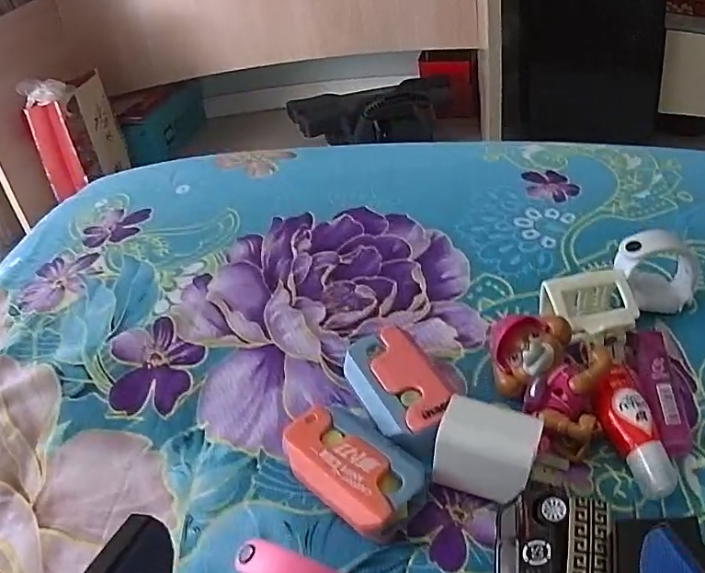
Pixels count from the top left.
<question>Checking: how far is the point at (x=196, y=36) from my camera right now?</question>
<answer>I'd estimate 144.1 cm.</answer>
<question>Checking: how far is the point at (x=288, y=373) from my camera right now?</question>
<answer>I'd estimate 31.3 cm.</answer>
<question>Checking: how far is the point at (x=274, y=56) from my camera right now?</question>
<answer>I'd estimate 146.9 cm.</answer>
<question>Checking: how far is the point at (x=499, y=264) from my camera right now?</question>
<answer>I'd estimate 35.8 cm.</answer>
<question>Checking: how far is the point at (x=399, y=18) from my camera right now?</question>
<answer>I'd estimate 135.3 cm.</answer>
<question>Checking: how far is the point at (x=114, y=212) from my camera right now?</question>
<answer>I'd estimate 49.4 cm.</answer>
